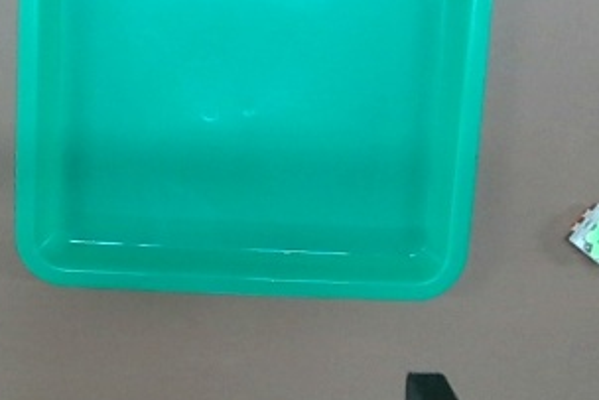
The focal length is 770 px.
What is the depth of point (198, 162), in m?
0.58
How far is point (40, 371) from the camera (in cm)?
60.0
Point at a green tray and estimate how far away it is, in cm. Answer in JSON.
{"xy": [243, 111], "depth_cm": 57.7}
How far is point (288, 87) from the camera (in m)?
0.57
